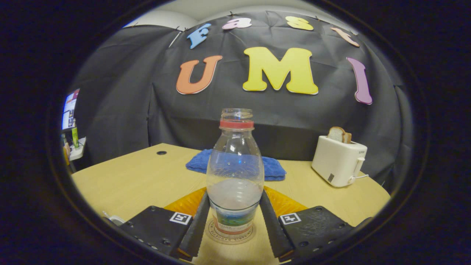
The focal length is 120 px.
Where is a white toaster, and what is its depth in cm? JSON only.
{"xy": [329, 155], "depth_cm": 31.6}
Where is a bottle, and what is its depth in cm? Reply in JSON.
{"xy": [234, 173], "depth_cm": 9.4}
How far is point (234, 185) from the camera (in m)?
0.094
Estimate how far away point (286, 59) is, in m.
0.433
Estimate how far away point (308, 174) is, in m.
0.367
